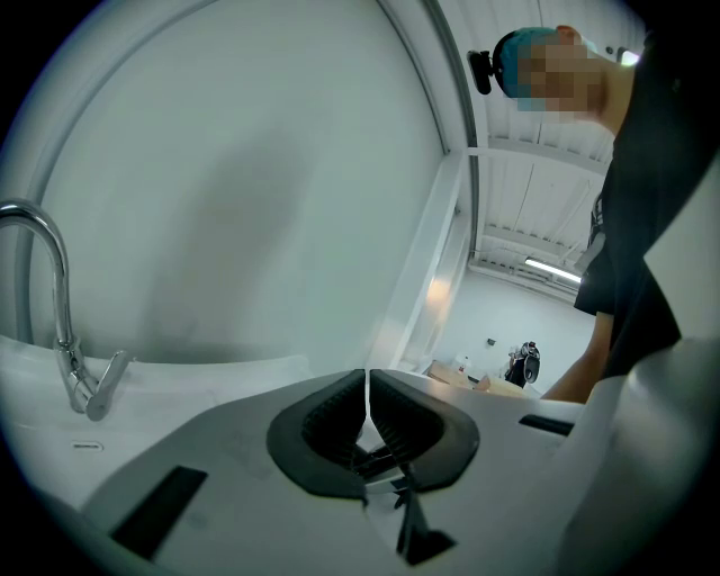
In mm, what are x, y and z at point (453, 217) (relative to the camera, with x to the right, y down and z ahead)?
(1287, -964, 2094)

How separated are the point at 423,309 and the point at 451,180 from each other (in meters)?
1.459

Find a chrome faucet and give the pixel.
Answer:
[63, 327]

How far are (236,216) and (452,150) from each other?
70.61 inches

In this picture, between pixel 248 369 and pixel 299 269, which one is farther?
pixel 299 269

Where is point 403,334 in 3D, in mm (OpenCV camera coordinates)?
(294, 335, 1144)

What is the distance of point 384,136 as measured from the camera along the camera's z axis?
0.622m

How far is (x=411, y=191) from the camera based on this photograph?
0.974 metres

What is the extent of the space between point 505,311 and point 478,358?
131.5 cm

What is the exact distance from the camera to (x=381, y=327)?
1.205 meters

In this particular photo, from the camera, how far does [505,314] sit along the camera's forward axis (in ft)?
10.935

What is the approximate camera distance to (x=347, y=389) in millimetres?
81

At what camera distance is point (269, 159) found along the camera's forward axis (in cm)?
33.7

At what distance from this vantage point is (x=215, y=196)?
276 mm

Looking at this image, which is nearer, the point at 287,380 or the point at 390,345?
the point at 287,380

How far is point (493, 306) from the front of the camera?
348.5 centimetres

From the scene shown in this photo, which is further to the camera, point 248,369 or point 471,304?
point 471,304

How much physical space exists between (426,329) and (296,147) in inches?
82.54
